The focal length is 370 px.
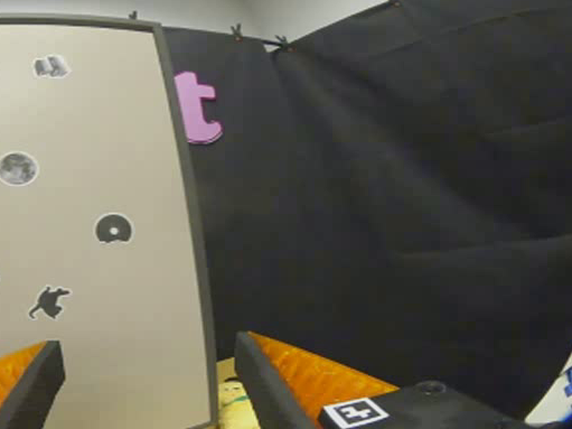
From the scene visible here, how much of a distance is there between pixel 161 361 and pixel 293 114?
3.713 ft

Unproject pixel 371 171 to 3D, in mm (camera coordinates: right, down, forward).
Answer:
(283, -151, 1165)

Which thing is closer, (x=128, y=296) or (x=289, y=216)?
(x=128, y=296)

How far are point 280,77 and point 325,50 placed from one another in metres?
0.223

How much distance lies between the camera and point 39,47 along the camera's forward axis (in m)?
0.301

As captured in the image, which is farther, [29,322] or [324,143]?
[324,143]

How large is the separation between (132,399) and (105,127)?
38.4 centimetres

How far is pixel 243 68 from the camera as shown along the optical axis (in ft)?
3.957

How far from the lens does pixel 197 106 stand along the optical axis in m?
1.065

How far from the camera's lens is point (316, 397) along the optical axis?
0.343ft

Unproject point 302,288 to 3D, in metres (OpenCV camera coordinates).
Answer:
(0.070, 0.293, 1.287)

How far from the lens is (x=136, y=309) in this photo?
1.244ft

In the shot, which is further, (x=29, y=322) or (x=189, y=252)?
(x=189, y=252)

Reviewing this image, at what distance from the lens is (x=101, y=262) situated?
0.349m

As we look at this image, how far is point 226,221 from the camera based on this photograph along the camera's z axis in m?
1.103

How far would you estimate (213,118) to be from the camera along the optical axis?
1.102 m

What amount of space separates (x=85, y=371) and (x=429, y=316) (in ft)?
3.290

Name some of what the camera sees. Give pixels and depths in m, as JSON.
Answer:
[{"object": "tall pale cabinet", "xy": [46, 250], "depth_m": 0.304}]
